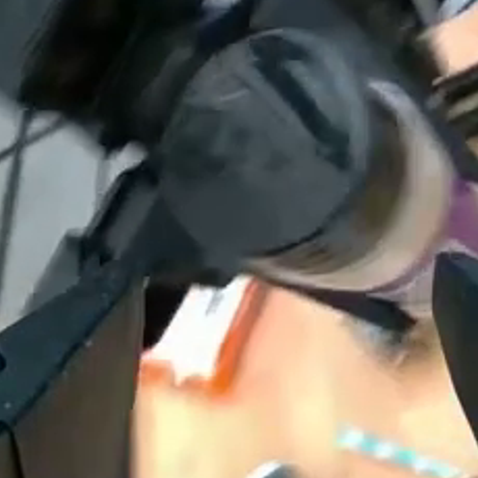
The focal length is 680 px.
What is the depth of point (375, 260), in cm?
14.1
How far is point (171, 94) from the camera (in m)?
0.202
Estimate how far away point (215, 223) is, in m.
0.132
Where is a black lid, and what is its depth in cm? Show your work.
Position in the image: (269, 134)
Edge pixels: (200, 68), (330, 220)
Apparent span = √((330 − 200)² + (220 − 68)²) = 200 px
True span ≈ 4.0 cm
Depth = focal length × true span ÷ apparent span = 680 × 4.0 ÷ 200 = 13.6 cm
